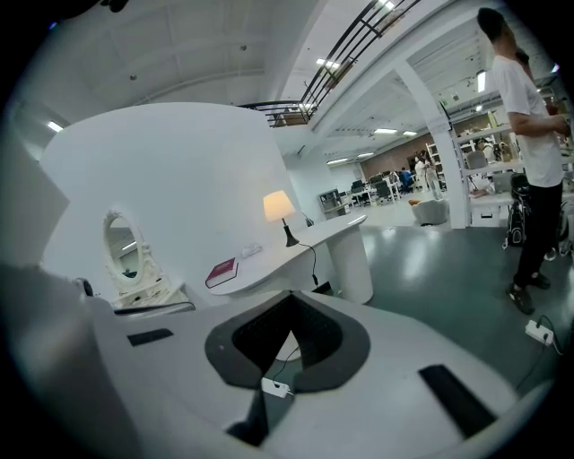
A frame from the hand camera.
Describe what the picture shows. A fisheye view over a gripper shows a white curved counter with a lit lamp and a dark red book-like item, a white vanity mirror to the left, and people in a large open workspace to the right.
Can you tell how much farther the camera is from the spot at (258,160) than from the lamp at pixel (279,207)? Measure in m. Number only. 0.335
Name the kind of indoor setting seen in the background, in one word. Office
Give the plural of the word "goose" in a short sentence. The plural of "goose" is "geese".
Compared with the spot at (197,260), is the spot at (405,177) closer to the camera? No
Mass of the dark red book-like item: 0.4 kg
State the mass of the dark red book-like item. The dark red book-like item has a mass of 0.4 kg.
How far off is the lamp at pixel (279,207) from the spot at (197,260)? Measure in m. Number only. 0.842
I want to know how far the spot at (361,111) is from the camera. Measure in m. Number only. 2.313
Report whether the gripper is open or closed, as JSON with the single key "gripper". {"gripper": "open"}
